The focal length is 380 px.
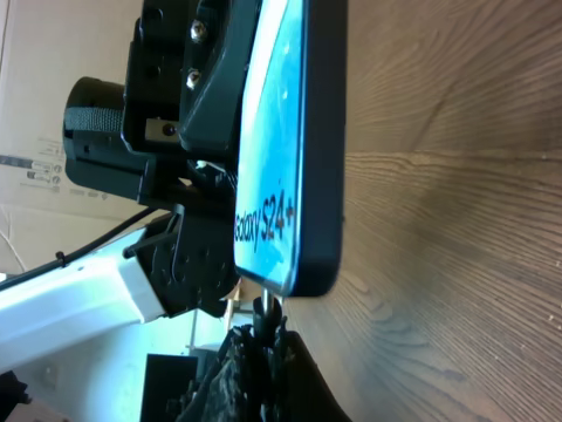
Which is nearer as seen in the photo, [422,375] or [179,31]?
[179,31]

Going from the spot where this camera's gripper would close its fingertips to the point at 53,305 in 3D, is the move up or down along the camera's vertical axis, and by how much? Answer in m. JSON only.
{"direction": "down", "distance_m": 0.029}

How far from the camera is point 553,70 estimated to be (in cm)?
23.3

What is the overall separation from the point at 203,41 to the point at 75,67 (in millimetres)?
815

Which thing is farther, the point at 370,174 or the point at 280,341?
the point at 370,174

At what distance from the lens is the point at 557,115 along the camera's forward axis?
0.740 feet

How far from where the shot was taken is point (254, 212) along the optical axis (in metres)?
0.091

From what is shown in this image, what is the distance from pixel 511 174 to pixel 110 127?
260mm

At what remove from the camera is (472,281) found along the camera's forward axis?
278 millimetres

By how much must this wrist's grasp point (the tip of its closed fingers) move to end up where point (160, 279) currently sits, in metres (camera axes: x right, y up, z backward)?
(-0.077, -0.010, -0.153)

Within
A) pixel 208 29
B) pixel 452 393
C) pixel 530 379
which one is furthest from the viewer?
pixel 452 393

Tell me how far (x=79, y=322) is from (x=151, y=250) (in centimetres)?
7.7

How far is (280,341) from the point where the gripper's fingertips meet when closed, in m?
0.013

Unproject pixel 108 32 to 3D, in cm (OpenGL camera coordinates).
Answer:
(-36.8, 38.0, -79.7)

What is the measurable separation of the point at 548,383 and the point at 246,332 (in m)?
0.208

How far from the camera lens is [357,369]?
0.443 m

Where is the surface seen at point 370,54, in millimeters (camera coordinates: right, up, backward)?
(128, 223, -540)

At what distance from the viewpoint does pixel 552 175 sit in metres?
0.224

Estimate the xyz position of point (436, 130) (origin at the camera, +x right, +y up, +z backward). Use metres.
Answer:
(0.143, 0.074, -0.352)

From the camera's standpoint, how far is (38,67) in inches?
31.27

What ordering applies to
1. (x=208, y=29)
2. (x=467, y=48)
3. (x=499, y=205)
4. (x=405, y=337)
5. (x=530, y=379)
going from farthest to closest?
1. (x=405, y=337)
2. (x=467, y=48)
3. (x=499, y=205)
4. (x=530, y=379)
5. (x=208, y=29)

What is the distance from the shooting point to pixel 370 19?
56.0cm

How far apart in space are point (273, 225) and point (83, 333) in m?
0.248

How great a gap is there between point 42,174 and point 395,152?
0.777 metres

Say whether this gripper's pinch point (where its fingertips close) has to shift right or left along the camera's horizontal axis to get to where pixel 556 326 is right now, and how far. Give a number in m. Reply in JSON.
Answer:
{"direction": "right", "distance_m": 0.153}

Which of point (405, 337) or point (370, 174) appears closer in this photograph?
point (405, 337)

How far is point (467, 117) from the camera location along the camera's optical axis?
30.8 centimetres
